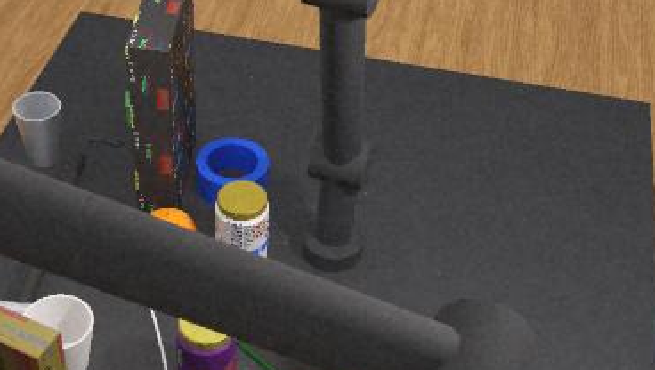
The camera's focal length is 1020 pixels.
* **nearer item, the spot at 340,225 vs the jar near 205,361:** jar near 205,361
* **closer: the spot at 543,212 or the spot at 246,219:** spot at 246,219
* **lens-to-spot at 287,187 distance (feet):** 5.1
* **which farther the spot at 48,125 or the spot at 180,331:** spot at 48,125
